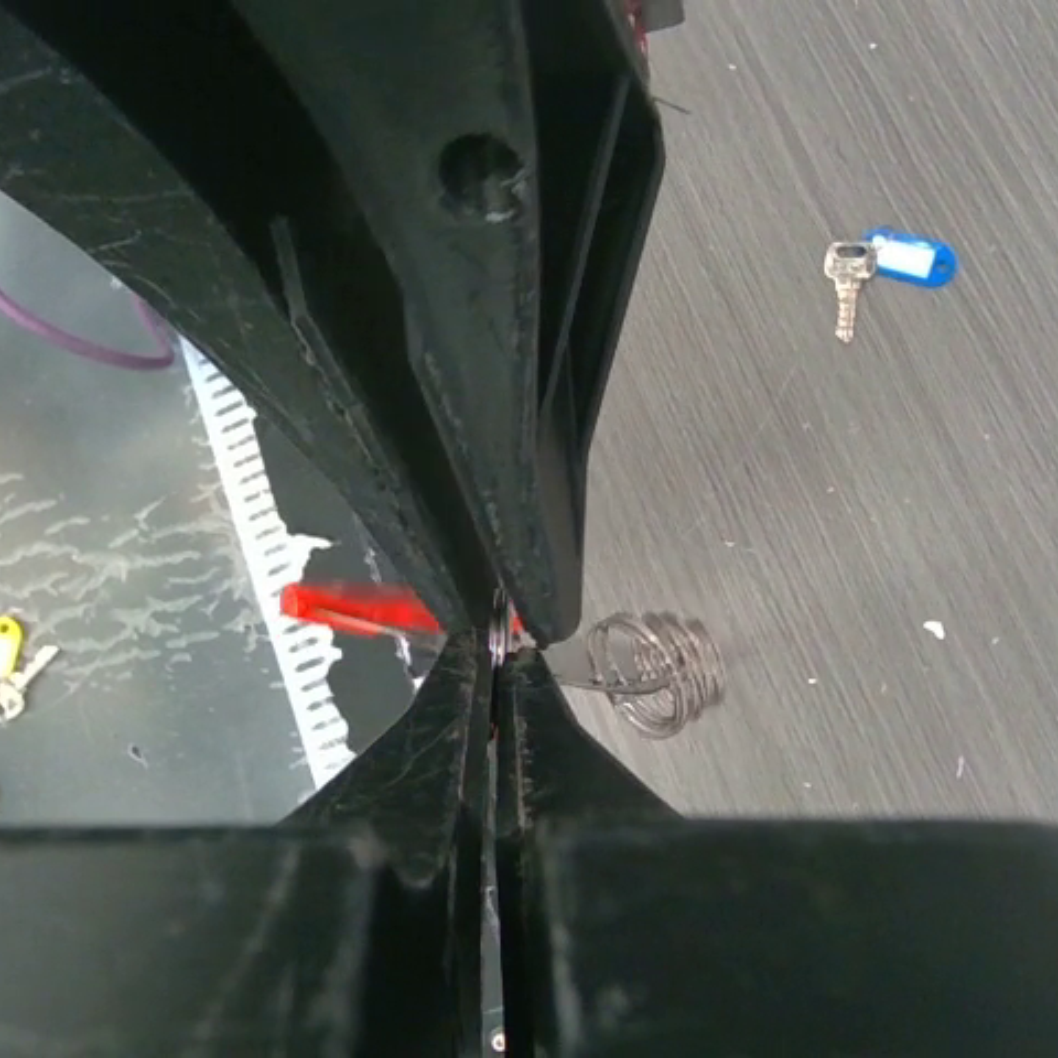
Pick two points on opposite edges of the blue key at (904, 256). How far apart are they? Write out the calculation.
Real size ≈ 4.0 cm
Opposite edges: (875, 250), (954, 268)
Apparent size = √((954 - 875)² + (268 - 250)²) = 81 px
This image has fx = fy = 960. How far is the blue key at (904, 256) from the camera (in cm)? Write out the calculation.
Distance from the camera = focal length · real size / apparent size = 960 · 4.0 / 81 = 47.4 cm
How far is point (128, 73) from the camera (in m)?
0.081
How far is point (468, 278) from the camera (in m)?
0.099
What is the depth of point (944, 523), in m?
0.460
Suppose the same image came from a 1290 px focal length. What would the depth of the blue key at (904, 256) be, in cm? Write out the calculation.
Distance from the camera = focal length · real size / apparent size = 1290 · 4.0 / 81 = 63.7 cm
